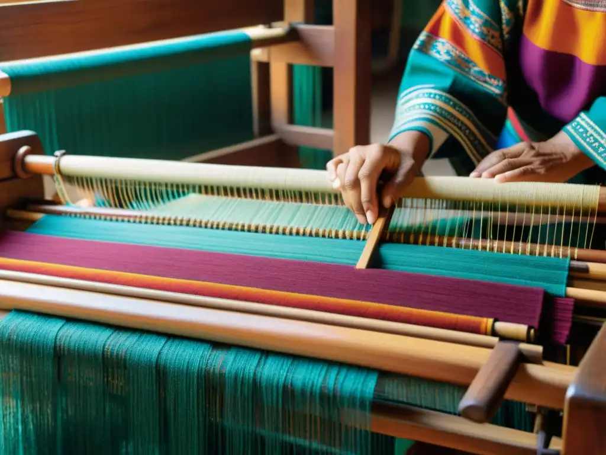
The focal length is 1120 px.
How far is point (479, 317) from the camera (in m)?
1.671
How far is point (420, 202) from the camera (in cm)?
203.0
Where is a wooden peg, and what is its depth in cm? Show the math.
Location: (490, 383)
Opposite edges: (470, 420), (515, 342)
Size in the image = √((515 − 470)² + (420 − 342)²) = 90 px
Physical size ≈ 12.0 cm
Distance = focal length × physical size ÷ size in the image = 1120 × 12.0 ÷ 90 = 149.3 cm
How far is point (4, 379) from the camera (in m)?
1.873
